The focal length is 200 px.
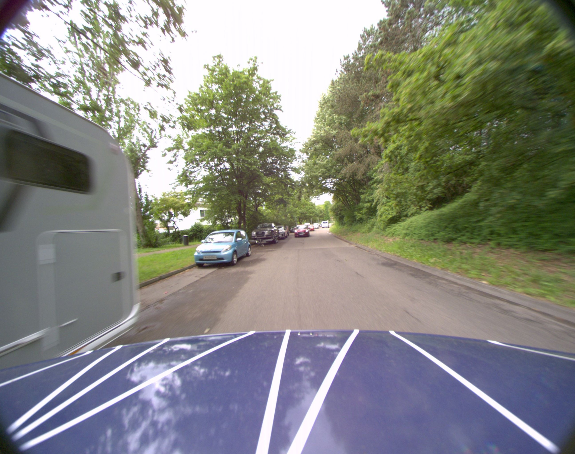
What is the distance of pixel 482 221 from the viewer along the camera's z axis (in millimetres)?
6521

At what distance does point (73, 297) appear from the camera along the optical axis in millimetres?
1957

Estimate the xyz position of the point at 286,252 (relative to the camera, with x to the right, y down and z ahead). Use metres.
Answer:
(-0.17, 1.47, 12.90)

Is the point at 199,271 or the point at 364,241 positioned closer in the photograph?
the point at 199,271

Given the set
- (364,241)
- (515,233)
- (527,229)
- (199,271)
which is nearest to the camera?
(527,229)

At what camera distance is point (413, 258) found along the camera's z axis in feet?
24.9

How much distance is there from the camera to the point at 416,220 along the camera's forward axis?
34.1ft

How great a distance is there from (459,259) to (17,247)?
885cm

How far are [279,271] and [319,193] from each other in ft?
79.3

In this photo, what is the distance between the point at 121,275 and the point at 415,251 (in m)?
9.16

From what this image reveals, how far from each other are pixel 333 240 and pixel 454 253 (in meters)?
12.5

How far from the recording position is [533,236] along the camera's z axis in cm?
487

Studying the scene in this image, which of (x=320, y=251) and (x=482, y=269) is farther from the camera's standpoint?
(x=320, y=251)

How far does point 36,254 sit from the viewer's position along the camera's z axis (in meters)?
1.70

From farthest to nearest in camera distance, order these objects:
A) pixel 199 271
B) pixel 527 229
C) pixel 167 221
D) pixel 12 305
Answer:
pixel 167 221 > pixel 199 271 > pixel 527 229 > pixel 12 305

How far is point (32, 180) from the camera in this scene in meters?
1.76

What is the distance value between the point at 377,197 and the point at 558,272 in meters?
12.1

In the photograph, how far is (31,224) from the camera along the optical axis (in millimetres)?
1672

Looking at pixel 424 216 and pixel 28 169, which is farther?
pixel 424 216

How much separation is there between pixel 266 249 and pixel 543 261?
42.6 feet

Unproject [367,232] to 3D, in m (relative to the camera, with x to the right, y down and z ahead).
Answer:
(6.40, 0.29, 16.33)

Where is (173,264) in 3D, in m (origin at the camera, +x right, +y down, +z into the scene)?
(-5.28, 1.61, 9.28)

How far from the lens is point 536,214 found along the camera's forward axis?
4.33 meters
